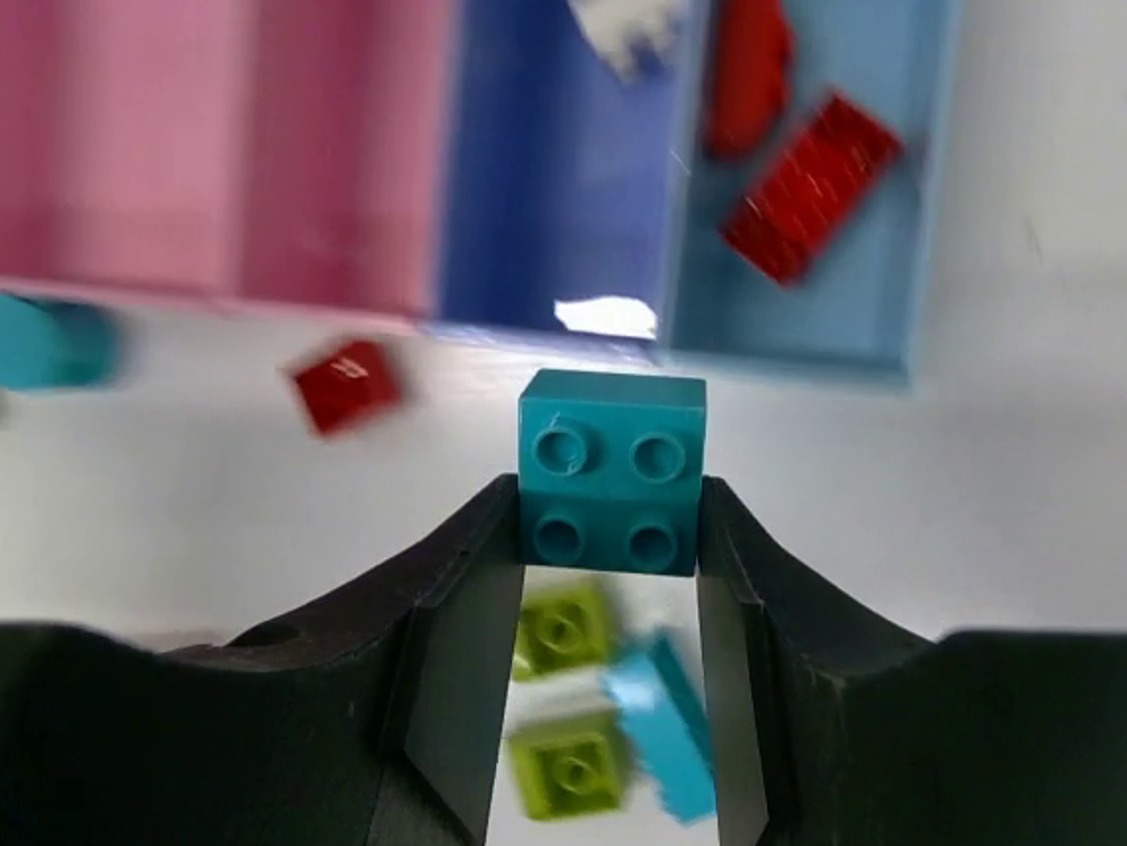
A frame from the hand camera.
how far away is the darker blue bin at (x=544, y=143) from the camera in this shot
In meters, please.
Roughly 0.304 meters from the viewpoint.
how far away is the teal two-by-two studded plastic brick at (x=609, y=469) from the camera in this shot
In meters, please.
Roughly 0.134 meters from the viewpoint.
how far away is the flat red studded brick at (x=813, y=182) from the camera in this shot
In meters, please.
Roughly 0.269 meters from the viewpoint.
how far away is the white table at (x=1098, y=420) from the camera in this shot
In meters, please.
Roughly 0.277 meters from the viewpoint.
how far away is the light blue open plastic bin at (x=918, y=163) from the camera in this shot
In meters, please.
Roughly 0.240 meters from the viewpoint.
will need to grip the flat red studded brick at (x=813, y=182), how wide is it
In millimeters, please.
34 millimeters, roughly.
